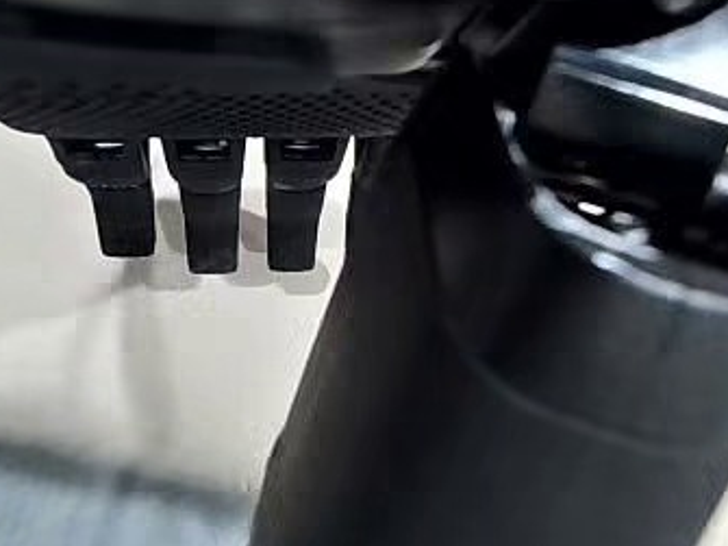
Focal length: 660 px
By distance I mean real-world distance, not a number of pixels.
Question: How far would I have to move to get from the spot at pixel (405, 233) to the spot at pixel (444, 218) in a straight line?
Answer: 0.5 centimeters

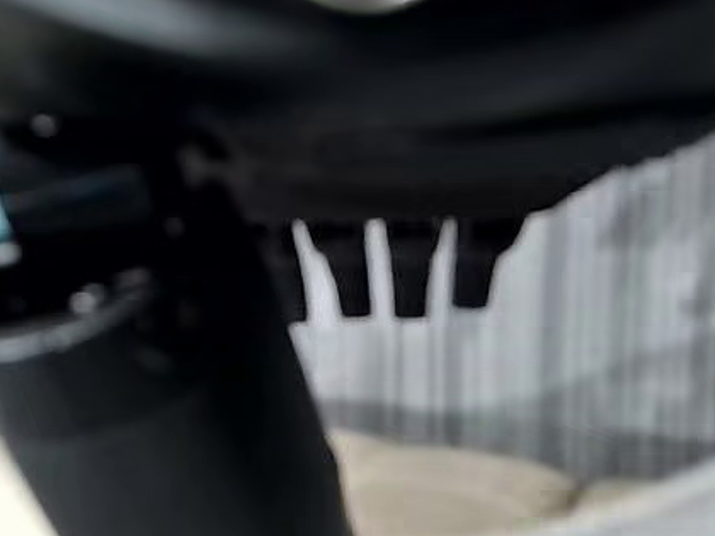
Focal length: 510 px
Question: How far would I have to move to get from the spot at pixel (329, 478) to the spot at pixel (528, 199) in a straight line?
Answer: 5.4 centimeters

